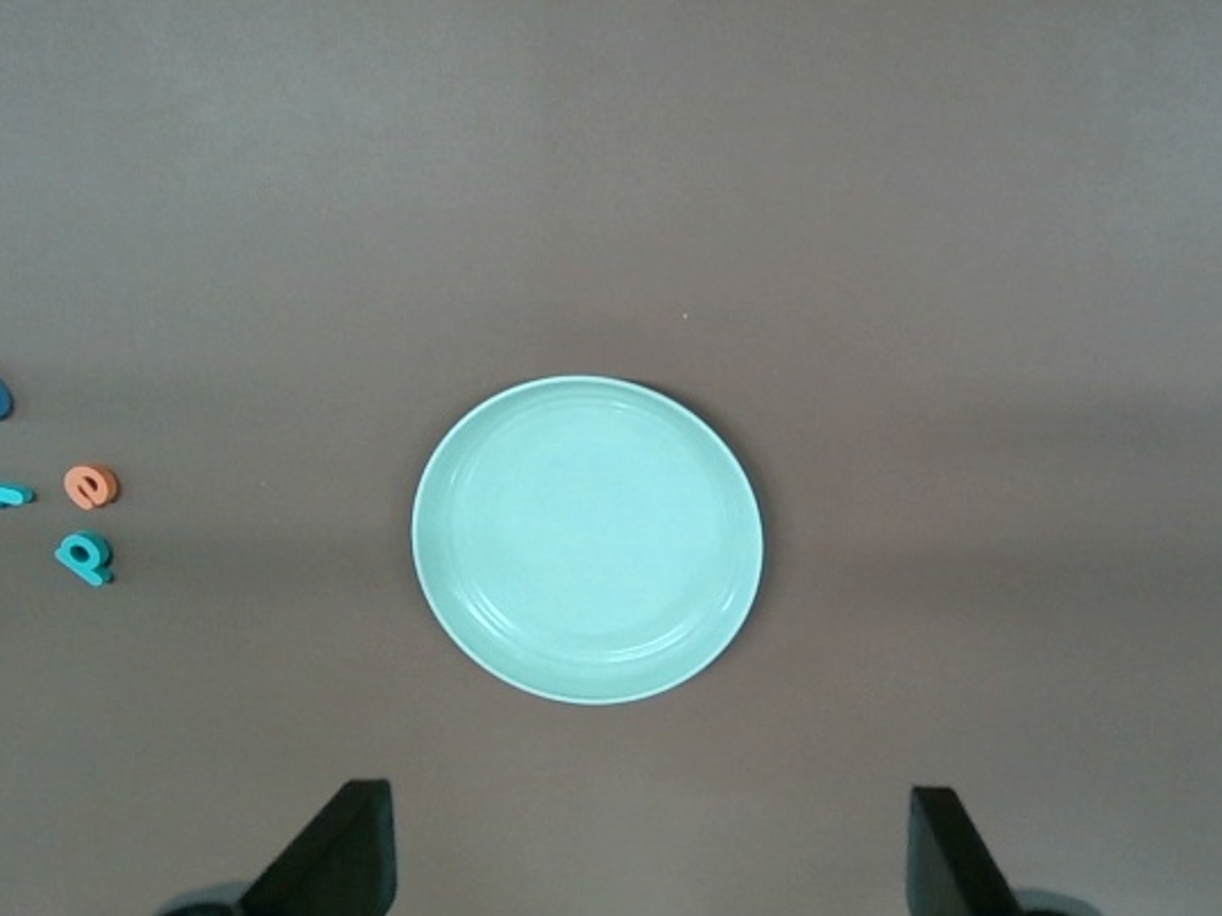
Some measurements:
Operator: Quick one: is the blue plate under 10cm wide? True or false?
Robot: False
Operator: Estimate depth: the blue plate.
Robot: About 51.4cm
